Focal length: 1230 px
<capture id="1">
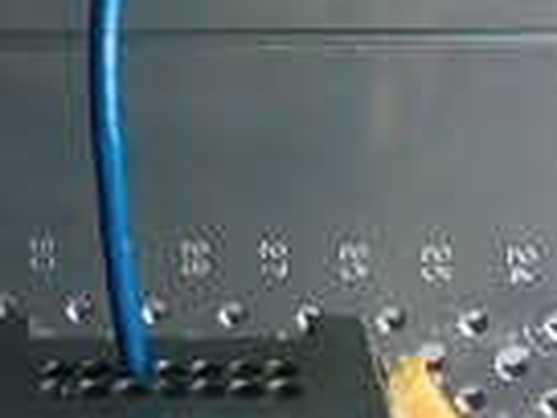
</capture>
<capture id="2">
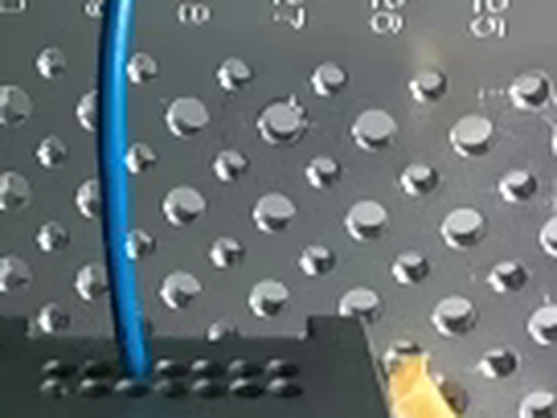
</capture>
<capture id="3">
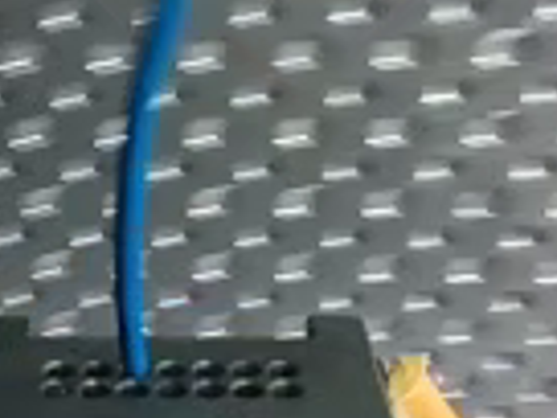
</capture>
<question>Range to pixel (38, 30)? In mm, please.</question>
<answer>259mm</answer>
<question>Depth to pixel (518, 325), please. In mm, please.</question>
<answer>307mm</answer>
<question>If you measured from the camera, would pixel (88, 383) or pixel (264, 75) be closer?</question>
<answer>pixel (88, 383)</answer>
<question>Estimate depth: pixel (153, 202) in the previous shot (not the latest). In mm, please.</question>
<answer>272mm</answer>
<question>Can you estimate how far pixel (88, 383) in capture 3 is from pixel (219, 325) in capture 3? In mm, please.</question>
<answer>197mm</answer>
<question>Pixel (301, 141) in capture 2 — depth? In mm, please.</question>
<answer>265mm</answer>
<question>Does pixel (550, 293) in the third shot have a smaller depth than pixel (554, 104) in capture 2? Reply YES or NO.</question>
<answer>NO</answer>
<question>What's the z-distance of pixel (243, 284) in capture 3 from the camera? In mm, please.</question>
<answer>302mm</answer>
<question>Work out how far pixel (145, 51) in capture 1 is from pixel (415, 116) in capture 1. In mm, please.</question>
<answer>68mm</answer>
